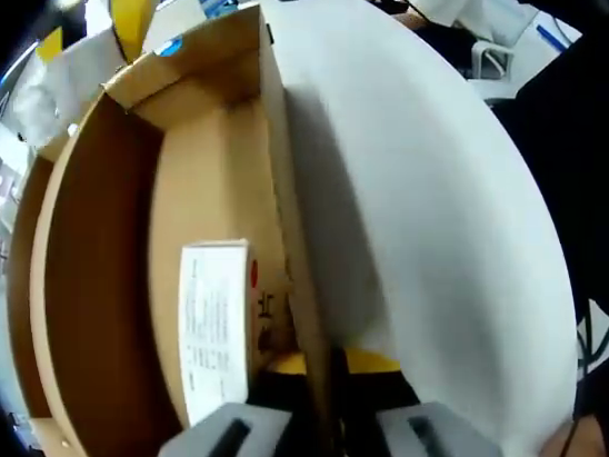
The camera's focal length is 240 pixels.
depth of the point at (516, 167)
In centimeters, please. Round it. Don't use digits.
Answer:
Fourteen centimetres.
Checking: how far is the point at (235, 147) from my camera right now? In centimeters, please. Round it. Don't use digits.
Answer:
Eighteen centimetres.
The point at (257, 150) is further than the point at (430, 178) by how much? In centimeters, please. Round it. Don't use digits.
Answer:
Three centimetres.
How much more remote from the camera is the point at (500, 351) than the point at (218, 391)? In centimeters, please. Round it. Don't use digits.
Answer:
Four centimetres.
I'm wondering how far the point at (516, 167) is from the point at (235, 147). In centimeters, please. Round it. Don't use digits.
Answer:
Twenty-four centimetres.
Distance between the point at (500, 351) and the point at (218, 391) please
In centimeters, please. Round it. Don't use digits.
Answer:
Seventeen centimetres.
